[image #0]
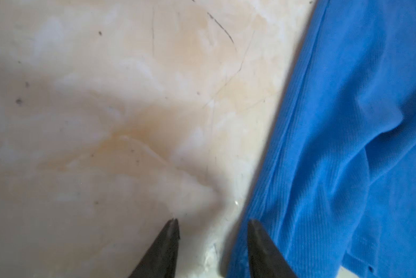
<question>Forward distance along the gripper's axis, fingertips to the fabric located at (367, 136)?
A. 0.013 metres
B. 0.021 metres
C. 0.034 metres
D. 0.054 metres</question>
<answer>D</answer>
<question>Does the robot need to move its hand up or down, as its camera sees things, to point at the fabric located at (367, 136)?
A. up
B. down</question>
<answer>A</answer>
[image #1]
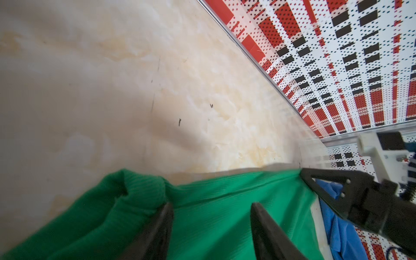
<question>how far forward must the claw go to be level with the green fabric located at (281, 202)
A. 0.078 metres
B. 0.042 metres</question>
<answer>A</answer>
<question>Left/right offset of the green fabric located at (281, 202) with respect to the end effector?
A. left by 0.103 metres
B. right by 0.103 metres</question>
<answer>B</answer>
